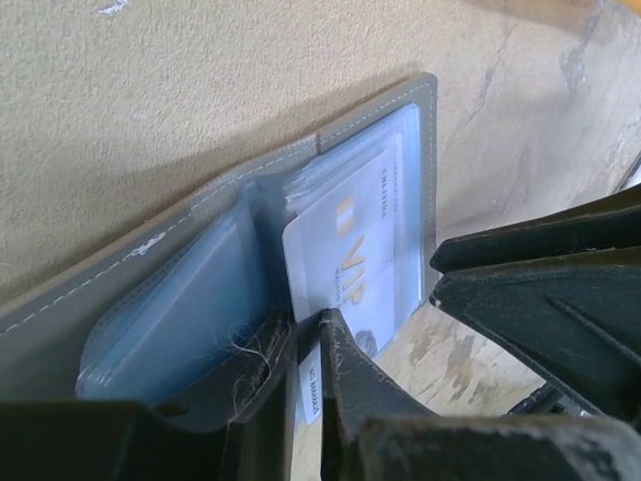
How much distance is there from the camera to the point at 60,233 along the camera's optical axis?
4.24 inches

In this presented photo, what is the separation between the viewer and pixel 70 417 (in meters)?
0.033

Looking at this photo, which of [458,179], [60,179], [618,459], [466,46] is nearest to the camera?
[618,459]

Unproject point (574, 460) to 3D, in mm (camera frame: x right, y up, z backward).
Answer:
(17, -14, -30)

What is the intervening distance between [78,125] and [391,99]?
100mm

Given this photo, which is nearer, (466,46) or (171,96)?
(171,96)

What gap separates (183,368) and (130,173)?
54 millimetres

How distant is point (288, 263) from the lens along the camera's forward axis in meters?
0.133

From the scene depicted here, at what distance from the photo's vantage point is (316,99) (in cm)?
14.2

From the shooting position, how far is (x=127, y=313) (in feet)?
0.390

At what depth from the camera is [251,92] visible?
12.7cm

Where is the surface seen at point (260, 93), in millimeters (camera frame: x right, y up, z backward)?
(-16, 40, -129)

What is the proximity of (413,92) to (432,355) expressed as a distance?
5.46 inches

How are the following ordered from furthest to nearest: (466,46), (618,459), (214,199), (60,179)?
1. (466,46)
2. (214,199)
3. (60,179)
4. (618,459)

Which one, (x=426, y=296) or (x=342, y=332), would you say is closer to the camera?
(x=342, y=332)

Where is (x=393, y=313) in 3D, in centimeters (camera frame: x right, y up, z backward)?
(2.9, -2.9, -18.5)

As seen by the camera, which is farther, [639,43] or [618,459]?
[639,43]

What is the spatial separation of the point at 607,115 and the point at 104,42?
0.306 metres

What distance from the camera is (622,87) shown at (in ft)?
0.979

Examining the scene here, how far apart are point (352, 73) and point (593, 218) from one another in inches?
3.77

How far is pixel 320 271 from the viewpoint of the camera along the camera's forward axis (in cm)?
14.4

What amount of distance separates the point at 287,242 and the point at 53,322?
0.060m

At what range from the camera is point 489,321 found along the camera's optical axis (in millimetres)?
155
